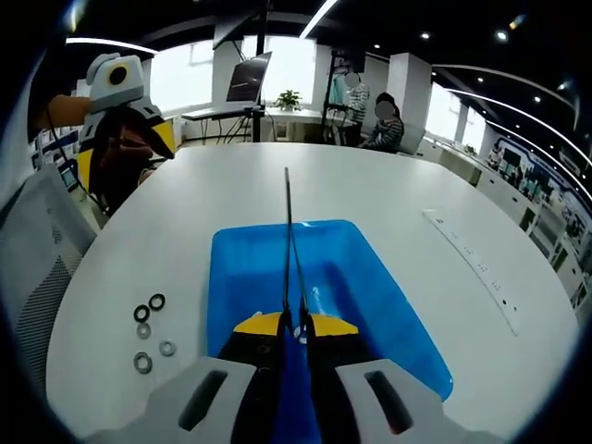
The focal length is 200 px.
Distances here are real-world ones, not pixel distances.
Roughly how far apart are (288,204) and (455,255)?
27.4cm

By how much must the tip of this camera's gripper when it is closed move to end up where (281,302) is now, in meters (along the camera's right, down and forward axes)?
(-0.017, 0.003, 0.032)

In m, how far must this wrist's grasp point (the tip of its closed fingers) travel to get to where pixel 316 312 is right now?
0.032

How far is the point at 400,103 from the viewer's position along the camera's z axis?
2.987 metres

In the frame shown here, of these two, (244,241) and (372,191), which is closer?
(244,241)

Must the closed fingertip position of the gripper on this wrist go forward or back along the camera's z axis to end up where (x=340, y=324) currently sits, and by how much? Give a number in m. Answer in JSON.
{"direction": "back", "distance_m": 0.035}

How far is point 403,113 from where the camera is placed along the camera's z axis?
3062 mm

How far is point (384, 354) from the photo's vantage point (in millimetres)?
113

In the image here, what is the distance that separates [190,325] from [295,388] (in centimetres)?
9.6

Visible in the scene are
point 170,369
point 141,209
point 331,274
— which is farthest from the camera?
point 141,209

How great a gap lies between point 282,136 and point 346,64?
2.363 m

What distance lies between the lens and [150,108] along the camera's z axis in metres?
0.151

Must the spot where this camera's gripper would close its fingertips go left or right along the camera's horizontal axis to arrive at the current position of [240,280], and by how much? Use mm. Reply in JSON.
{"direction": "left", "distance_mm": 56}

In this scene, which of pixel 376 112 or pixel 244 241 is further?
pixel 376 112

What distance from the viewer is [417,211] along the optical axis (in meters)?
0.321

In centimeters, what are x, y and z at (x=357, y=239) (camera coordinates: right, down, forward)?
(5.2, 1.2, 16.3)

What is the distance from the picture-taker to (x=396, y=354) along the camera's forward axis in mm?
102

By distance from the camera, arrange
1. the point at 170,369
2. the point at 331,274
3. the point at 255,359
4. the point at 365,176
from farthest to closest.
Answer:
the point at 365,176, the point at 331,274, the point at 170,369, the point at 255,359

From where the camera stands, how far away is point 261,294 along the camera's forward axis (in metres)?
0.163

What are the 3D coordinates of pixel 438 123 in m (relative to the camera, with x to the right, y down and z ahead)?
(3.508, -2.528, 3.393)

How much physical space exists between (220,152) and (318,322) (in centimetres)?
54.6

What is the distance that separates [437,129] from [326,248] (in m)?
5.344

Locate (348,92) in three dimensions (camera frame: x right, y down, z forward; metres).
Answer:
(0.515, -1.339, 1.597)

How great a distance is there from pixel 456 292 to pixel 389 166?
0.477m

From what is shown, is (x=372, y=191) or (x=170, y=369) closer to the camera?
(x=170, y=369)

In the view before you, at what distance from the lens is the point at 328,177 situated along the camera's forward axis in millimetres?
399

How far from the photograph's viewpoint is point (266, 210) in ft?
0.905
